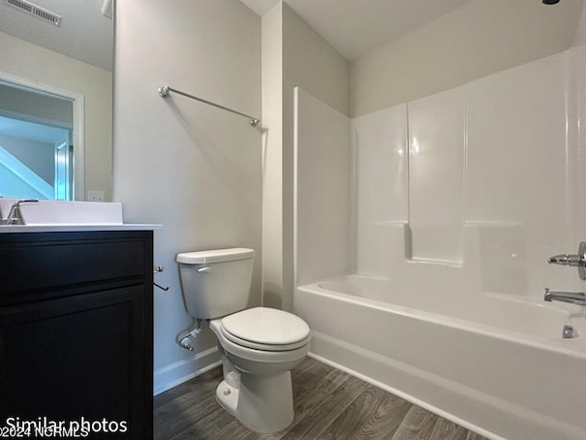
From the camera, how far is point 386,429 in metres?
1.12

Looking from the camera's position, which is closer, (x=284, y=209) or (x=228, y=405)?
(x=228, y=405)

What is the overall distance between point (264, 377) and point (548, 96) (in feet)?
7.12

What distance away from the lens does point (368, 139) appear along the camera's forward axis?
2269mm

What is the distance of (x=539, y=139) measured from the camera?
152 centimetres

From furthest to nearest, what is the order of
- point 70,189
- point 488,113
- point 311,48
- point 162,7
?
point 311,48 > point 488,113 > point 162,7 > point 70,189

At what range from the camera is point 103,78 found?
4.04 ft

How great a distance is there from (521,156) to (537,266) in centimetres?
67

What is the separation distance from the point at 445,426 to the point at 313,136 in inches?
72.2

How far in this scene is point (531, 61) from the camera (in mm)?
1571

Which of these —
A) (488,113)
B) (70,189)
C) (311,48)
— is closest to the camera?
(70,189)

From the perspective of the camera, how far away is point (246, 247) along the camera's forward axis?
180 cm

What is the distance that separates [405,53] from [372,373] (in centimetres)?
235

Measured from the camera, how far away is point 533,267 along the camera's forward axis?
5.01 feet

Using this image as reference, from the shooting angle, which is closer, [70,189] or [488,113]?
[70,189]

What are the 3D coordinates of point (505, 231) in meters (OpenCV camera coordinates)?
(1.34, 0.07, 1.61)

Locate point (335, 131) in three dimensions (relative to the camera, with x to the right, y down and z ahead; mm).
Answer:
(363, -751, 2204)

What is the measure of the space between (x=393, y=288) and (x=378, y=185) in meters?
0.85

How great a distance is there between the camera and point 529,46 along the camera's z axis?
1.59 meters

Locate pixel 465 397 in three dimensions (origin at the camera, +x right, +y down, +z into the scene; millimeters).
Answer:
(761, 783, 1134)

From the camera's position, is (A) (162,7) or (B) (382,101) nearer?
(A) (162,7)

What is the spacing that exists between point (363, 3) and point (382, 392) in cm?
243

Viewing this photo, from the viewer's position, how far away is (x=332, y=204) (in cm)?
217
